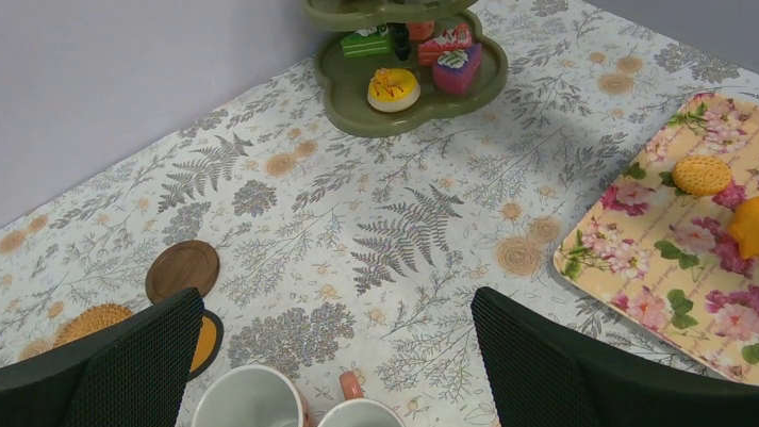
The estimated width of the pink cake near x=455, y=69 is 5.1 cm.
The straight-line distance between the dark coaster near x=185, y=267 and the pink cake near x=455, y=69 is 40.8 cm.
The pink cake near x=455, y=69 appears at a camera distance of 57.5 cm.
